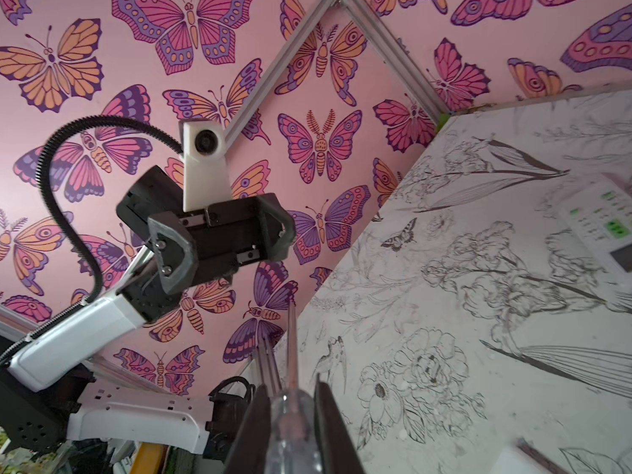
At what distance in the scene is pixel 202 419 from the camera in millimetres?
433

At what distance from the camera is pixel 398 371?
439 mm

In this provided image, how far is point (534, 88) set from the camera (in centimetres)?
56.2

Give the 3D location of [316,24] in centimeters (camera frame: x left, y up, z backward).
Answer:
(0.3, 44.9, -65.1)

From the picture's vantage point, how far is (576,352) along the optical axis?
30.6cm

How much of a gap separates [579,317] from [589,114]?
0.296 m

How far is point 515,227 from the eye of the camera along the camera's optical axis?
0.433m

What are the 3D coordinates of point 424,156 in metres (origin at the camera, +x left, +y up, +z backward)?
(-0.258, 0.183, -0.717)

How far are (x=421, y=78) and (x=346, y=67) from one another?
0.623 feet

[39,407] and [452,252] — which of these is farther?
[452,252]

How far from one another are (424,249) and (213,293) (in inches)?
20.33

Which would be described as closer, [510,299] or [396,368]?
[510,299]

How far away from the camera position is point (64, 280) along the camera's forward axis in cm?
62.6

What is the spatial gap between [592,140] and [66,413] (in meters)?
0.792

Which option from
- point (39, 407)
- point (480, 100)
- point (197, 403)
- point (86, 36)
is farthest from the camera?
point (480, 100)

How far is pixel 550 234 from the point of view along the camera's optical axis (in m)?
0.391

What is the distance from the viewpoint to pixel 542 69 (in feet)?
1.723
